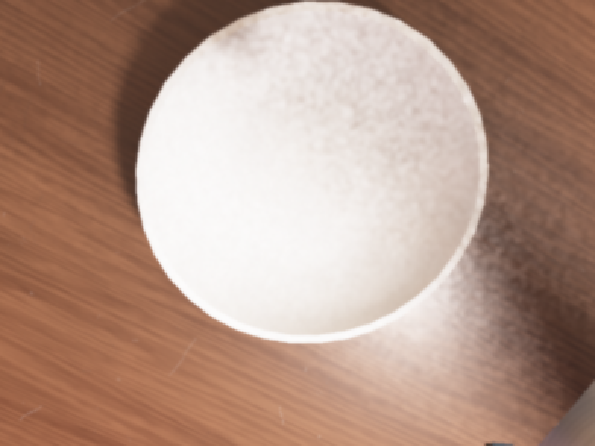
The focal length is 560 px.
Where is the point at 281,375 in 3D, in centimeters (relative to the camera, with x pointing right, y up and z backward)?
(-0.8, -7.3, -27.5)

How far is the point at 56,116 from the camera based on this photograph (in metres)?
0.226

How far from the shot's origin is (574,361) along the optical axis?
287 mm

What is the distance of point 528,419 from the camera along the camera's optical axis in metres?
0.295

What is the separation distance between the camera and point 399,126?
0.236 meters

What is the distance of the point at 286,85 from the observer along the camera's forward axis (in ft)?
0.747

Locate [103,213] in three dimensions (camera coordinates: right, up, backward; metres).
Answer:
(-0.085, 0.004, -0.241)

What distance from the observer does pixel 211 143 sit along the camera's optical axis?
0.230 m

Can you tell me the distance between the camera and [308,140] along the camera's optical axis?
236 millimetres

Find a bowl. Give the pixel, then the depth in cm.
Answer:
[311,172], 24.1 cm

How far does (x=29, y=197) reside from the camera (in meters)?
0.236
